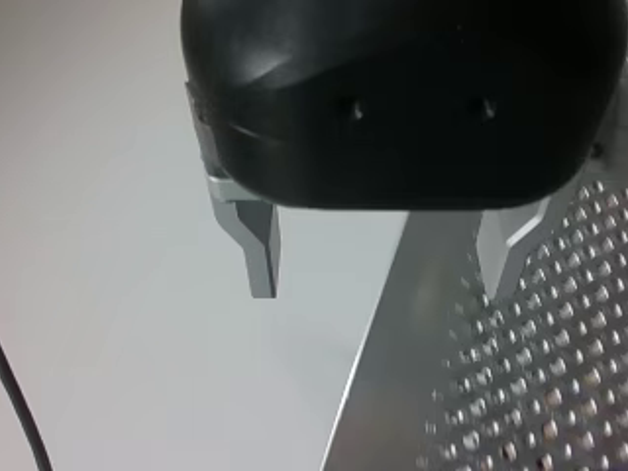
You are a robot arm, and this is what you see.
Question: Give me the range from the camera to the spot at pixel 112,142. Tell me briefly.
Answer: Approximately 45.8 centimetres.

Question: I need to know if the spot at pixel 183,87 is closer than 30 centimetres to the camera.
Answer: Nope

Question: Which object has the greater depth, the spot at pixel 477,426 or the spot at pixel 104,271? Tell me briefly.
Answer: The spot at pixel 104,271 is deeper.

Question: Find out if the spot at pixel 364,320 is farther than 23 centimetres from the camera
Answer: Yep

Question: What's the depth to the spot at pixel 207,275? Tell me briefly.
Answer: 39.0 centimetres, roughly.

